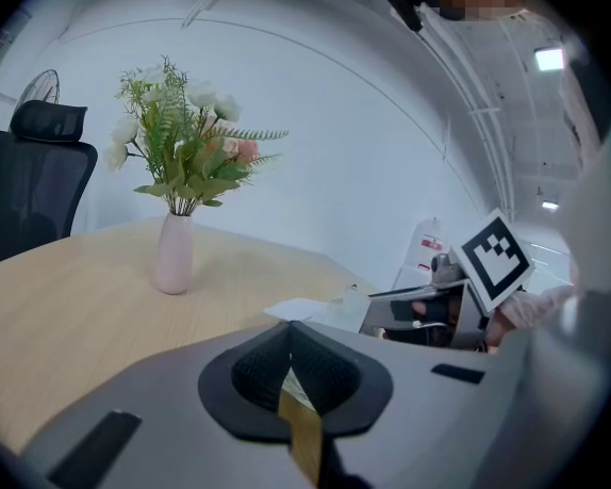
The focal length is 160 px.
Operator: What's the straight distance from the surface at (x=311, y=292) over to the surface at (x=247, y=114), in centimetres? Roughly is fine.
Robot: 94
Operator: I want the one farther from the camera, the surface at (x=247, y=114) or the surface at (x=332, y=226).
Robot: surface at (x=332, y=226)
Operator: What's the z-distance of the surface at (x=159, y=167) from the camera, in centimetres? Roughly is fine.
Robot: 14
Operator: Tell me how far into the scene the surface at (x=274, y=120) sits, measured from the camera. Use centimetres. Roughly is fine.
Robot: 76
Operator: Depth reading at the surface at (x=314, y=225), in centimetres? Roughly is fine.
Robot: 98
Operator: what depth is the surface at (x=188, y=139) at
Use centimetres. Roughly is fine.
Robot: 14
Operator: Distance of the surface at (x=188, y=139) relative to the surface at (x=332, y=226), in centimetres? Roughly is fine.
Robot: 94
